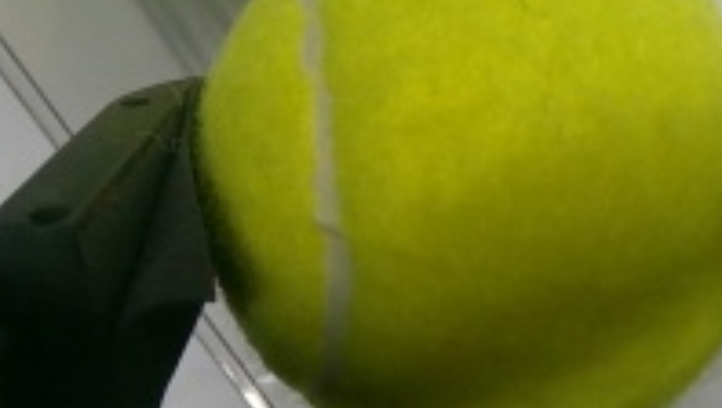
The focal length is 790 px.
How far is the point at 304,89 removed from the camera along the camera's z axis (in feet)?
0.27

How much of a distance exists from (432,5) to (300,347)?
39mm

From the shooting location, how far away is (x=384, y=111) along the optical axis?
0.08 m

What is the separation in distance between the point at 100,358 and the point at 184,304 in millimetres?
10

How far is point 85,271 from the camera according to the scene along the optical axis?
75 millimetres

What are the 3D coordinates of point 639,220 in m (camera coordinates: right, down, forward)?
(0.028, 0.002, 0.076)

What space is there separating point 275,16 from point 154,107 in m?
0.02

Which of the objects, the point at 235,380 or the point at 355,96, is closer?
the point at 355,96

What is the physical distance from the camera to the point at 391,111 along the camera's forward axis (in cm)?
7.7

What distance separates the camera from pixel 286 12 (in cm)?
8.7

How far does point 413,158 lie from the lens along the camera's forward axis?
0.249 ft

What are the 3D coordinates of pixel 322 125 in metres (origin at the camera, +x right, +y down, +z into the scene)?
(-0.004, -0.008, 0.080)

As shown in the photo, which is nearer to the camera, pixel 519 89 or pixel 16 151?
pixel 519 89

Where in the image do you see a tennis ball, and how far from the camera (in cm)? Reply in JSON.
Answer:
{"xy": [483, 173], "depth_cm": 7.5}

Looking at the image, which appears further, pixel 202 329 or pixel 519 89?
pixel 202 329

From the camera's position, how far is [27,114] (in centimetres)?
21.7

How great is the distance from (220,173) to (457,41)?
3.1 cm

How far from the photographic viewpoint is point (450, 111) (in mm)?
75
